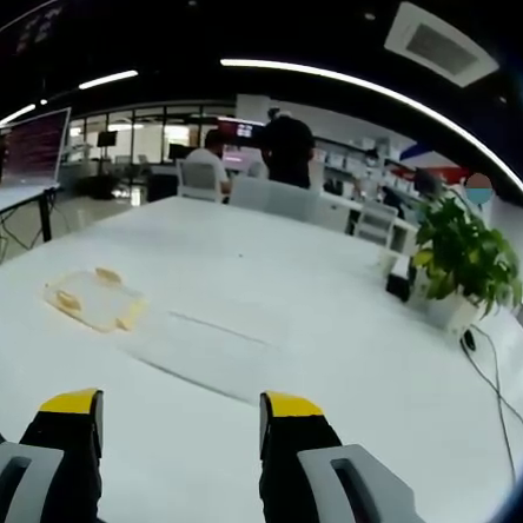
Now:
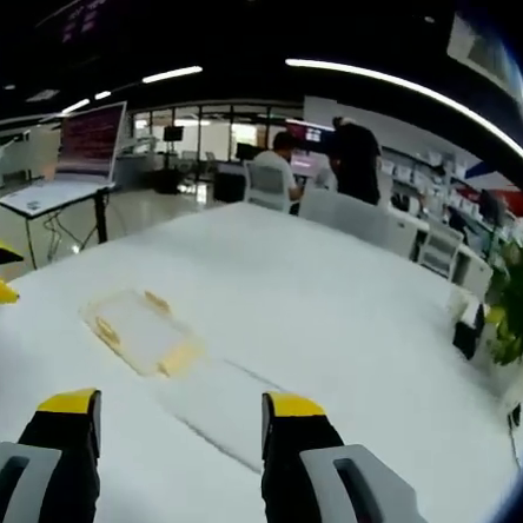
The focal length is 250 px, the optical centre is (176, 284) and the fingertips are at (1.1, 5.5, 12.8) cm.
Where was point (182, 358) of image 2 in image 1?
[138, 315]
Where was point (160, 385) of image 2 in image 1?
[120, 337]
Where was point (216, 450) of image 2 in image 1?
[182, 381]
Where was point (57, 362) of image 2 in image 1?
[25, 335]
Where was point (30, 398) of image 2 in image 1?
[4, 370]
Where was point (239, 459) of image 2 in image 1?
[206, 387]
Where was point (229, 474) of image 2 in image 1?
[199, 399]
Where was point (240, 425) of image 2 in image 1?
[202, 361]
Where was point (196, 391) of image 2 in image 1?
[154, 339]
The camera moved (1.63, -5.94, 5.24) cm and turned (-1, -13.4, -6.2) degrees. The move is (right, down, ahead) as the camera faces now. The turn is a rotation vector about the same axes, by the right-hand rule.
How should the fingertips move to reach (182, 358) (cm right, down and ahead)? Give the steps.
Same point in image 1: (138, 315)
Lens distortion: small
Corrected for the turn = (138, 315) rotated by (1, 13.4, 6.2) degrees = (194, 309)
Parallax in y = 309 - 358 = -49 px
Pixels from centre = 309 - 284 = 25 px
Depth = (focal length · move down - pixels from centre · move ahead) / parallax = (250 · (-5.94) - 25 · 5.24) / (-49) = (-1485 - 131) / (-49) = -1616 / (-49) = 33.0 cm
Right of the camera ≈ 0.9 cm
Down from the camera ≈ 10.0 cm
From the fingertips = (right, down, depth) - fingertips = (0.9, 10.0, 33.0) - (1.1, 5.5, 12.8) = (-0.2, 4.5, 20.2) cm
Between the fingers? no
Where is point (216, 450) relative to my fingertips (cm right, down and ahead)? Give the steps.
Same point in image 1: (182, 381)
Lens distortion: too large to triangulate
Depth ≈ 21.2 cm
Right of the camera ≈ 4.0 cm
Down from the camera ≈ 16.9 cm
From the fingertips = (right, down, depth) - fingertips = (4.0, 16.9, 21.2) - (1.1, 5.5, 12.8) = (2.9, 11.4, 8.4) cm
Between the fingers? no
